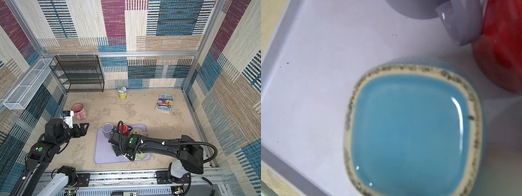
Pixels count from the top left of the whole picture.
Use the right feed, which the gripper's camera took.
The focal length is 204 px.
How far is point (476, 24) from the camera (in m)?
0.119
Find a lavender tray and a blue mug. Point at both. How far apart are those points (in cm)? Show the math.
Lavender tray: pixel (299, 66), depth ≈ 19.5 cm
Blue mug: pixel (412, 138), depth ≈ 7.4 cm
Offset across the image ≈ 10.9 cm
Depth offset = 19.5 - 7.4 = 12.1 cm
Straight-line distance = √(offset across the image² + depth offset²) = √(10.9² + 12.1²) = 16.3 cm
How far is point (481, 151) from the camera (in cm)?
7.2
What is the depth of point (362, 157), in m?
0.077
